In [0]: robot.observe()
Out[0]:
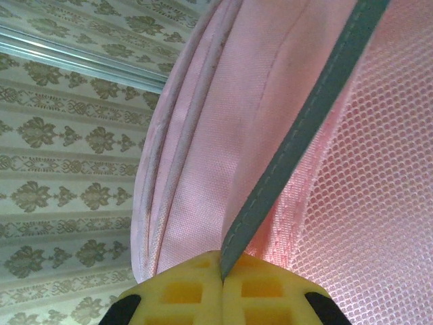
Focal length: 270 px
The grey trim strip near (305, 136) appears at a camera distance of 2.9 inches.
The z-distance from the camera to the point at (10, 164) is 21.6 inches.
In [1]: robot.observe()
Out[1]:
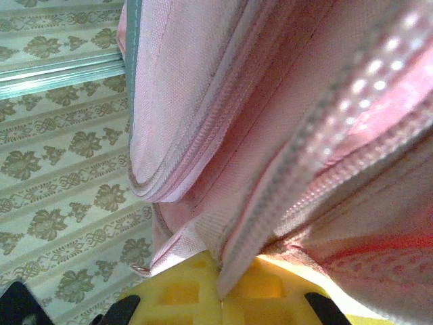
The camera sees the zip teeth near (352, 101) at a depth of 2.1 inches.
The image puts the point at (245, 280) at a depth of 2.7 inches.
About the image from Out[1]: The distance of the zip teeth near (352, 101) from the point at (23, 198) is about 26.2 inches.
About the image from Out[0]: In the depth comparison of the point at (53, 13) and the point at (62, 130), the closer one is the point at (53, 13).
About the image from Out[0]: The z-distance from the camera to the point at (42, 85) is 23.0 inches.
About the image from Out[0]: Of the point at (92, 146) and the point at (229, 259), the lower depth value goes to the point at (229, 259).
